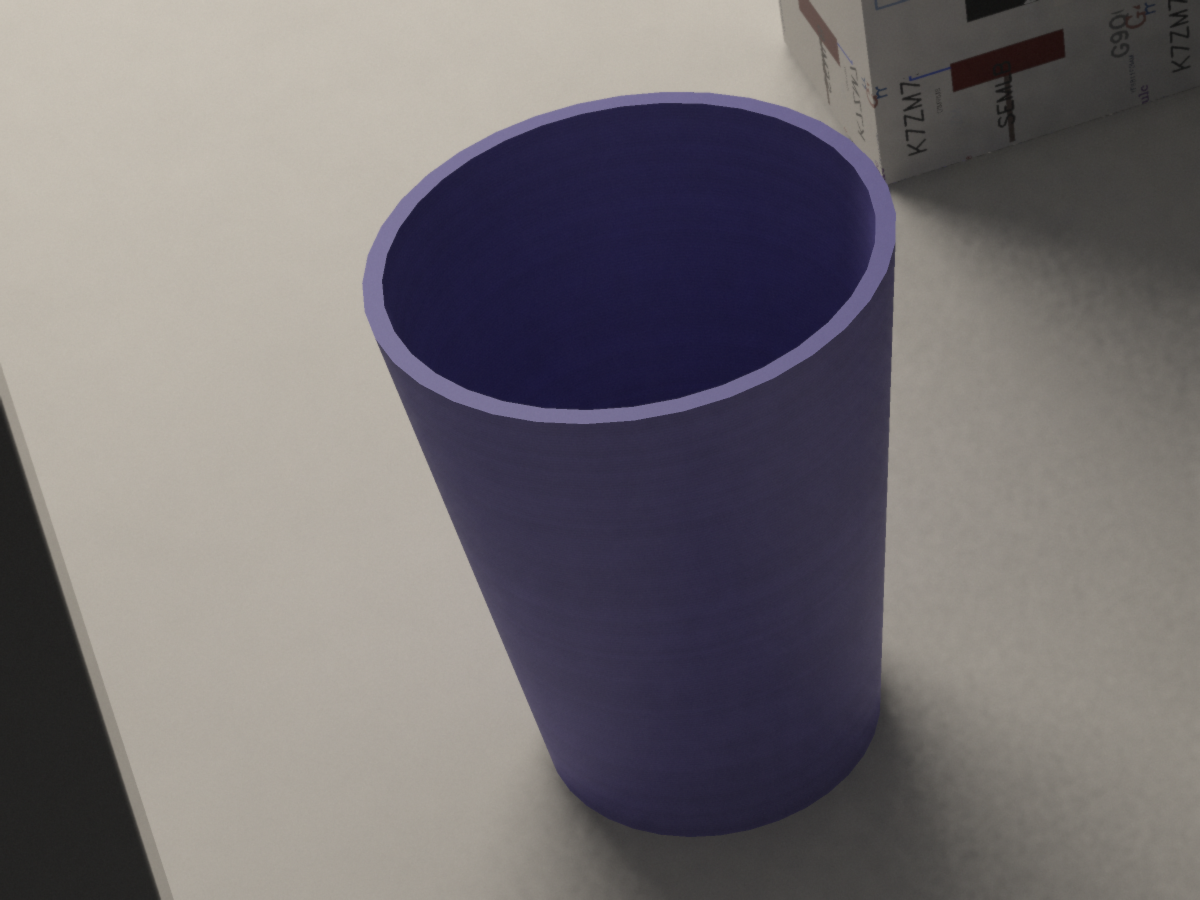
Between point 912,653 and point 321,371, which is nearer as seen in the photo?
point 912,653

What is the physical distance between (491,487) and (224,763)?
10.5 centimetres

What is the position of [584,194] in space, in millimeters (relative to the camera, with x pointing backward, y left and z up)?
(-545, 2, 41)

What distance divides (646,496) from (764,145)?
71mm

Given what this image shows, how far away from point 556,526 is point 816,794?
0.08 m

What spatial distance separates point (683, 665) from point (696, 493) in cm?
3.8

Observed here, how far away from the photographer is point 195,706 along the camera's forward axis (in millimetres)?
593

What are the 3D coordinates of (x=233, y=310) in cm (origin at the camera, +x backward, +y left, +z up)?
(-67.8, 7.2, 2.8)

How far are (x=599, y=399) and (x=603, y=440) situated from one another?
8.3cm

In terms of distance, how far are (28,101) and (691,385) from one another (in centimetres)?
23.8

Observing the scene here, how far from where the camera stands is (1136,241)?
65.1 centimetres

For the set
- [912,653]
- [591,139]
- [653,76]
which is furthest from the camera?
[653,76]

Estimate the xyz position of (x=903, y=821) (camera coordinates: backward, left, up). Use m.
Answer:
(-0.547, -0.048, -0.059)

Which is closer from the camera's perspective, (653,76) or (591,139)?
(591,139)

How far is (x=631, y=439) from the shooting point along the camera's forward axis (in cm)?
48.2

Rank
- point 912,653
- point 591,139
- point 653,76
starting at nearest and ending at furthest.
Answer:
point 591,139 < point 912,653 < point 653,76

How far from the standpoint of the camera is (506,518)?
1.655 feet

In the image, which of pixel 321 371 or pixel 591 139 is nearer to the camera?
pixel 591 139

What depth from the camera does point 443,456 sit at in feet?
1.66

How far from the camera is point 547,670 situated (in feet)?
1.75

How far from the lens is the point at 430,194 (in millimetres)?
529

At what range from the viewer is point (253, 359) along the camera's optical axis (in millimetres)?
665

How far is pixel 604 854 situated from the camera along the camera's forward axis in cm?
55.2
